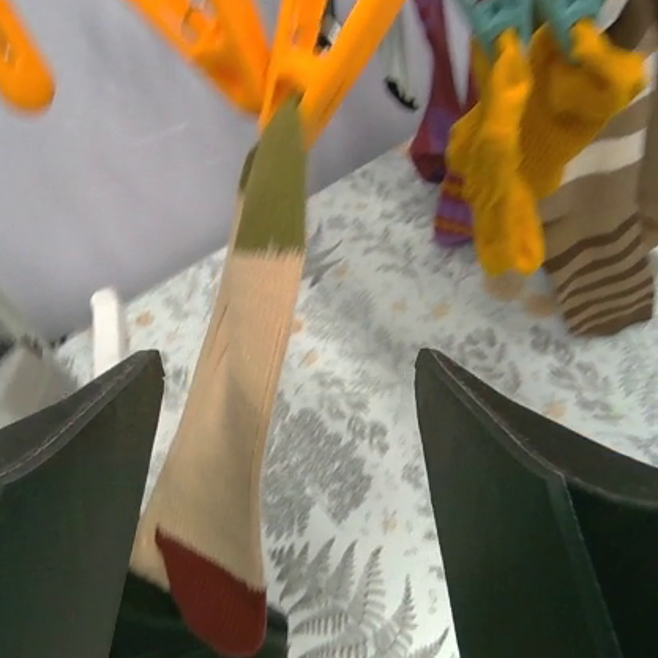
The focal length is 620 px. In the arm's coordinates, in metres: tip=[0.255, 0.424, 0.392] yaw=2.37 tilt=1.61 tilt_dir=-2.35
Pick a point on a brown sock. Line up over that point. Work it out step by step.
Brown sock: pixel (598, 270)
Where the gripper would land: below the image
Error right in the image: about 0.164 m
Error up in the image: about 0.231 m
Image right, in the arm's axes = (cos(yaw), sin(yaw)) = (cos(2.37), sin(2.37)) = (-0.717, 0.697)
Image up, in the arm's axes = (-sin(yaw), cos(yaw)) = (-0.697, -0.717)
Move = error right * image right + error up * image up = 0.164 * (-0.717, 0.697) + 0.231 * (-0.697, -0.717) = (-0.279, -0.051) m
Goal = tip + move = (0.255, 0.424) + (-0.279, -0.051) = (-0.024, 0.373) m
Distance to move = sqrt((-0.279)^2 + (-0.051)^2) = 0.284 m
Lined up before moving (within 0.02 m)? 0.284 >= 0.02, so no
